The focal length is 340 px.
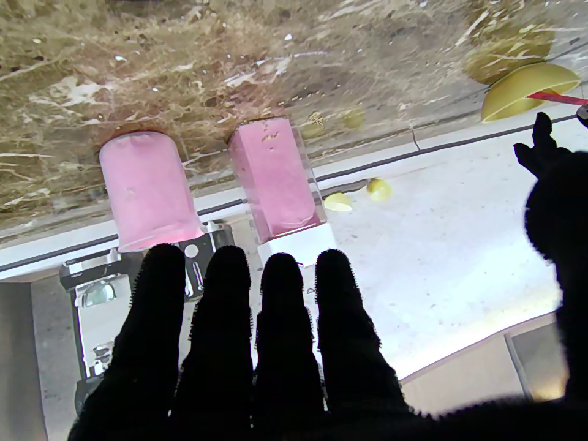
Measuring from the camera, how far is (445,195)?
0.57m

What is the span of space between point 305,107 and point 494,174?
1.479ft

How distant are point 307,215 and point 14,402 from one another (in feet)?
1.57

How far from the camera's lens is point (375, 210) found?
0.56 m

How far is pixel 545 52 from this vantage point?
0.34 m

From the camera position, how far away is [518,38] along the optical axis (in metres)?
0.29

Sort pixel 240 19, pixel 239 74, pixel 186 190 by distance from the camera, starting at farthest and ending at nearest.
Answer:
pixel 186 190 > pixel 239 74 > pixel 240 19

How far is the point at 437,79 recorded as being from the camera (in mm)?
329

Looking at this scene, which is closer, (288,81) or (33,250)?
(288,81)

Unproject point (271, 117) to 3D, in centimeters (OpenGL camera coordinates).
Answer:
(-2.0, 9.1, -29.3)

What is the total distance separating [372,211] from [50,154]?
0.44 meters

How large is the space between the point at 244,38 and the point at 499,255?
1.789ft

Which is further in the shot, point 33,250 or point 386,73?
point 33,250

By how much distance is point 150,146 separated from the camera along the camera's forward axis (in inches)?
9.55

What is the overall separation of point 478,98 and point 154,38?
0.42 m

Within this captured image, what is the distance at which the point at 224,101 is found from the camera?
24.0 centimetres

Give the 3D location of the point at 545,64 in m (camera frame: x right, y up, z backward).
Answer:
(0.276, 0.172, -0.365)

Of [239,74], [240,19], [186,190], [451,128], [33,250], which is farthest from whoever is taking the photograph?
[451,128]

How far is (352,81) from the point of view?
0.27 m

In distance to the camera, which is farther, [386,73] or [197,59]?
[386,73]

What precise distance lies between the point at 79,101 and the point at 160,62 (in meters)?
0.06

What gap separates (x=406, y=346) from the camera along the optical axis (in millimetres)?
506

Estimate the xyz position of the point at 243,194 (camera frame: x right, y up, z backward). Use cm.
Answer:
(-4.8, 2.5, -31.9)
